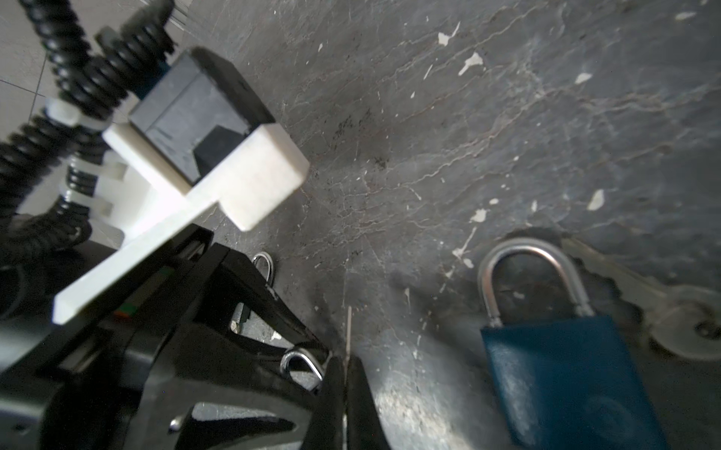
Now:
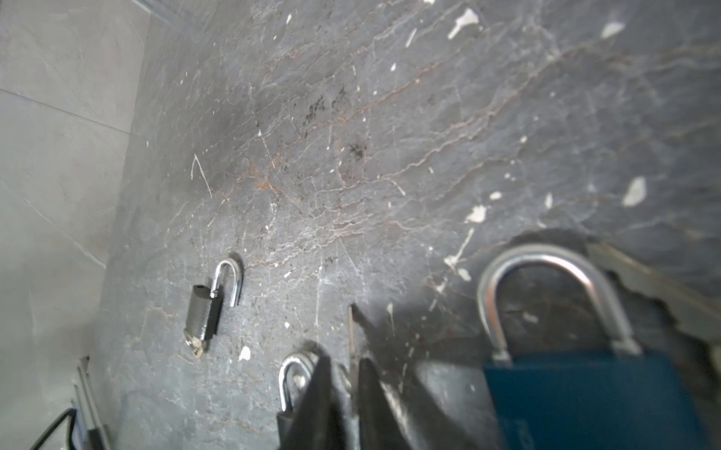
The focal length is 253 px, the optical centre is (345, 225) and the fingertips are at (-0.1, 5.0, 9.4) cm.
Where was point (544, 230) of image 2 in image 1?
[530, 228]
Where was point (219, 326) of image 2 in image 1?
[252, 311]
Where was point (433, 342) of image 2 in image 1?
[442, 317]
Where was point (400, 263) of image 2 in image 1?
[416, 255]
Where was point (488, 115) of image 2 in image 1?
[489, 138]
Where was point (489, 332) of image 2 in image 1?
[486, 305]
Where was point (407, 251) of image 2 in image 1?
[422, 245]
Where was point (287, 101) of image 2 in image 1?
[318, 118]
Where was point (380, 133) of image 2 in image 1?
[401, 148]
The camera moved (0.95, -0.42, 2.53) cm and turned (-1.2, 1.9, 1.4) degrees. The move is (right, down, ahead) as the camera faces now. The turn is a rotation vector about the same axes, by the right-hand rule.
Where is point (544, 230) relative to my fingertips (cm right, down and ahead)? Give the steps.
Match in image 1: (530, 228)
Lens distortion: small
Corrected for the turn = (530, 228) rotated by (1.2, -1.9, -1.4) degrees = (517, 218)
Shift in x = 517 - 544 = -27 px
Pixels from centre = 517 - 345 = 172 px
Depth = (focal length * move right - pixels from centre * move ahead) / shift = (253 * 0.95 - 172 * 2.53) / (-27) = (240.35 - 435.16) / (-27) = -194.81 / (-27) = 7.2 cm
Right of the camera = (x - centre x) * depth / focal length = (544 - 345) * 7.2 / 253 = 5.7 cm
Down from the camera = (y - centre y) * depth / focal length = (230 - 225) * 7.2 / 253 = 0.1 cm
From the fingertips = (right, down, depth) - fingertips = (5.7, 0.1, 7.2) - (-0.1, 5.0, 9.4) = (5.8, -4.9, -2.2) cm
Between the fingers? no
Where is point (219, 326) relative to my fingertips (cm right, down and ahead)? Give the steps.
Match in image 1: (252, 311)
Lens distortion: small
Corrected for the turn = (252, 311) rotated by (1.2, -1.9, -1.4) degrees = (245, 309)
Shift in x = 245 - 219 = 26 px
Pixels from centre = 245 - 345 = -100 px
Depth = (focal length * move right - pixels from centre * move ahead) / shift = (253 * 0.95 - (-100) * 2.53) / 26 = (240.35 - (-253)) / 26 = 493.35 / 26 = 19.0 cm
Right of the camera ≈ -9.4 cm
Down from the camera ≈ 7.1 cm
From the fingertips = (right, down, depth) - fingertips = (-9.4, 7.1, 19.0) - (-0.1, 5.0, 9.4) = (-9.3, 2.1, 9.6) cm
Between the fingers? no
